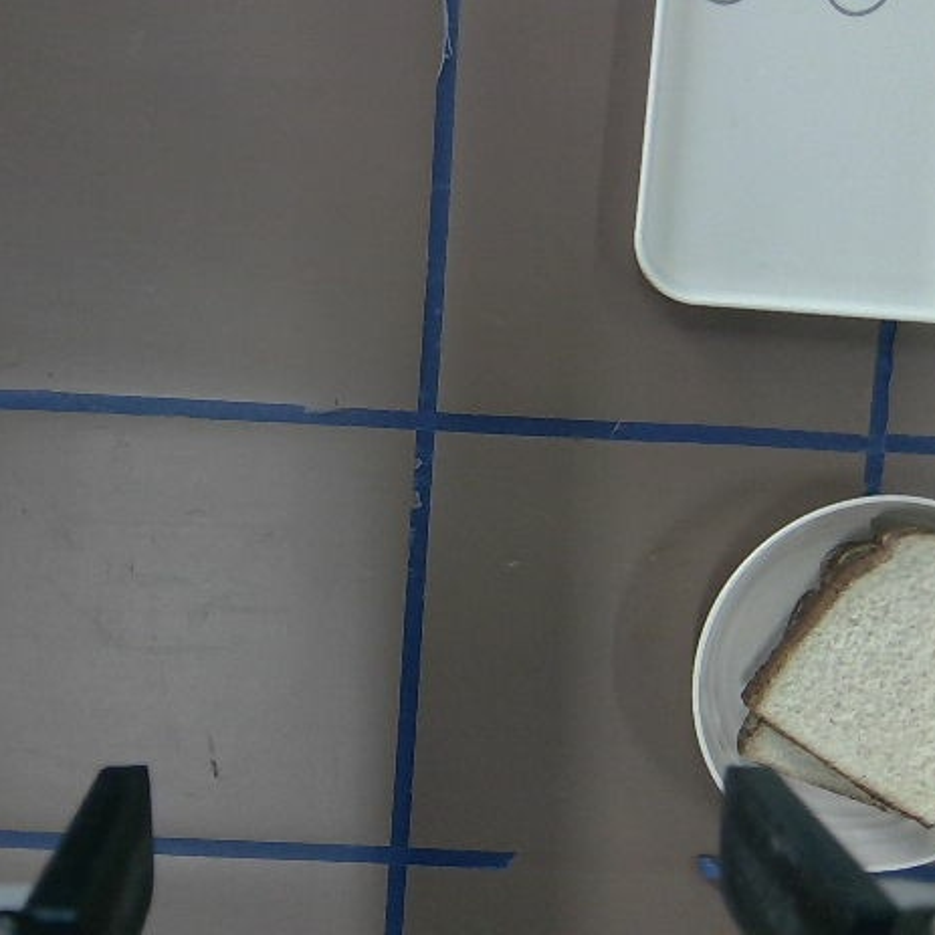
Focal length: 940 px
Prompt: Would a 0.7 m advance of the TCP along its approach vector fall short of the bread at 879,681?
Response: No

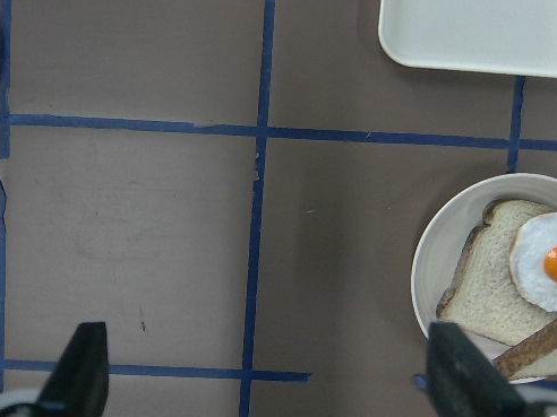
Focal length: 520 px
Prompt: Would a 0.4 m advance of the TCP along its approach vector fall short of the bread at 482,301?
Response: No

